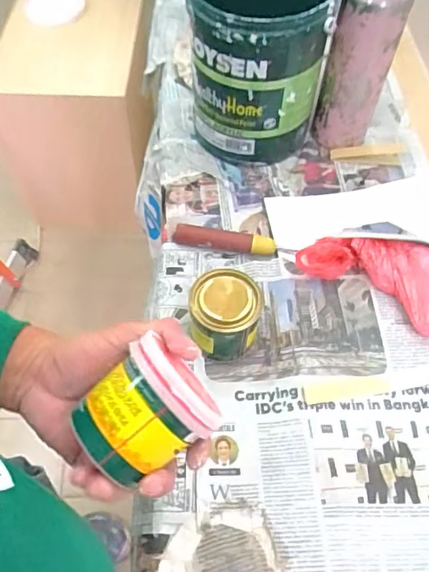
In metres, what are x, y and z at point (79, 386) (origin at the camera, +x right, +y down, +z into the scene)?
(-0.096, 0.072, 0.358)

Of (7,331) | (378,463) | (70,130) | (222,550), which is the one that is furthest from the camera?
(70,130)

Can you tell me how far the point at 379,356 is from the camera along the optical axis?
0.551 meters

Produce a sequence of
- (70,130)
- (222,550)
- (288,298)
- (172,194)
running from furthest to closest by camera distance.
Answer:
(70,130), (172,194), (288,298), (222,550)

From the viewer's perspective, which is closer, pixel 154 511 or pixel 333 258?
pixel 154 511

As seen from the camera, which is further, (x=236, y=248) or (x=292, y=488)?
(x=236, y=248)

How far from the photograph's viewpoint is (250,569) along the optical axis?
0.432 m

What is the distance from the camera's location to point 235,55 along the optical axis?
0.562 meters

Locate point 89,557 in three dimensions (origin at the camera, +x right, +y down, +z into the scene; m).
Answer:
(-0.077, 0.167, 0.311)

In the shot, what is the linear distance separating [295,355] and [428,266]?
183 mm

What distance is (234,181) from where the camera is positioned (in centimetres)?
68.2

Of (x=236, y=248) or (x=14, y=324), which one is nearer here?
(x=14, y=324)

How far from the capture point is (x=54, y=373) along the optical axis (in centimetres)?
35.8

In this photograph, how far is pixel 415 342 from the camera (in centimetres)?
56.0

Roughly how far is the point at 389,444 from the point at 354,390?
0.195 feet

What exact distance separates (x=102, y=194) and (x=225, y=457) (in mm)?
1379

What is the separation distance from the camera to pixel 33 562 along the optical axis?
9.94 inches

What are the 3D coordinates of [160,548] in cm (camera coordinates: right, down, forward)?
(-4.8, 23.3, 45.1)

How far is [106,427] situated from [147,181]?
50.7 cm

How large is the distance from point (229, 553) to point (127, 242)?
4.495 feet

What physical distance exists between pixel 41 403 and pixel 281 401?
9.82 inches

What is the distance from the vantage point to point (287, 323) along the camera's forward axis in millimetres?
563

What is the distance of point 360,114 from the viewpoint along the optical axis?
0.684 meters
